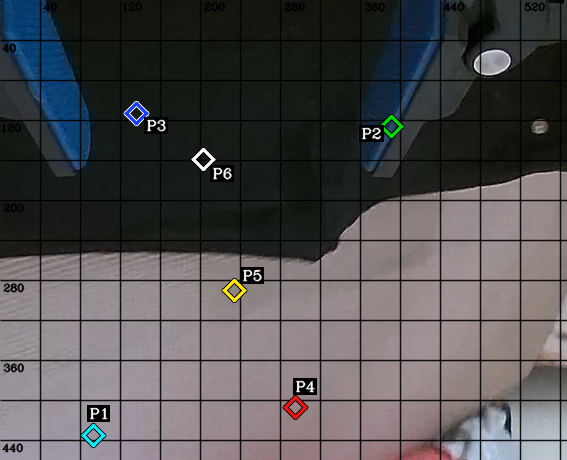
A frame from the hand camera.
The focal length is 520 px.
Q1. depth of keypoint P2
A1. about 0.105 m

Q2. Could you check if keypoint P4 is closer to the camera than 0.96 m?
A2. yes

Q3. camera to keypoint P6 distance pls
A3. about 0.245 m

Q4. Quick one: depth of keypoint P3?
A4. about 0.217 m

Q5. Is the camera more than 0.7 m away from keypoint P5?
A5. no

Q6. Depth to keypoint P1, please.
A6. about 0.281 m

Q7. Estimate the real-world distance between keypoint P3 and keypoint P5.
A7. about 0.126 m

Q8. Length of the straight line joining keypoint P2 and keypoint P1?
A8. about 0.265 m

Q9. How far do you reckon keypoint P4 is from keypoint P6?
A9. about 0.227 m

